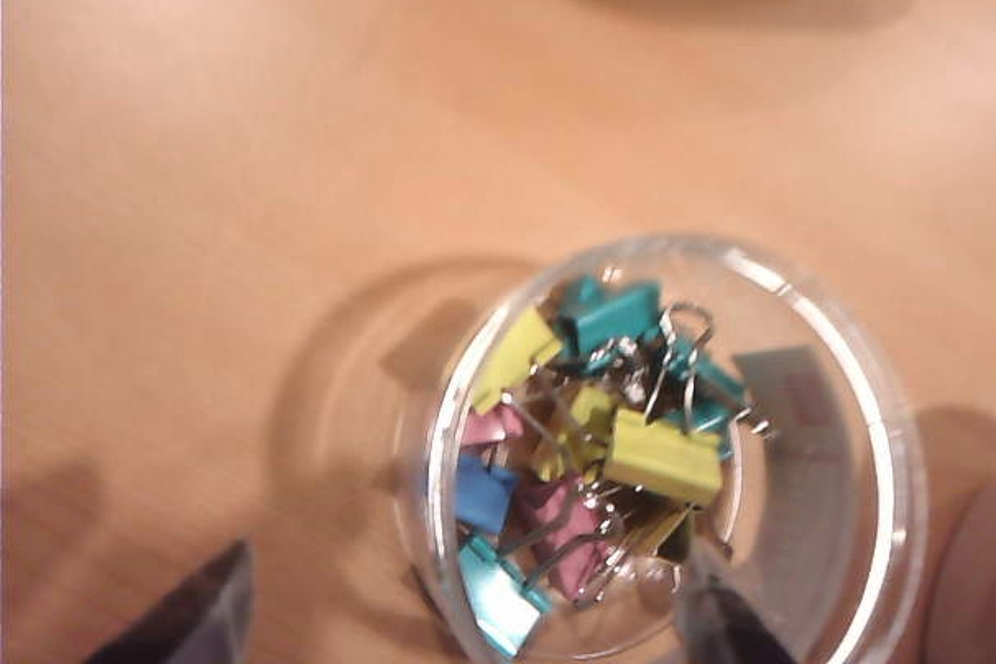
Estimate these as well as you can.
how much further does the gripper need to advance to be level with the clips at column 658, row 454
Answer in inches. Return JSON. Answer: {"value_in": 2.5}
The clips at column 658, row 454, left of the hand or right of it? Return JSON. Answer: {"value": "right"}
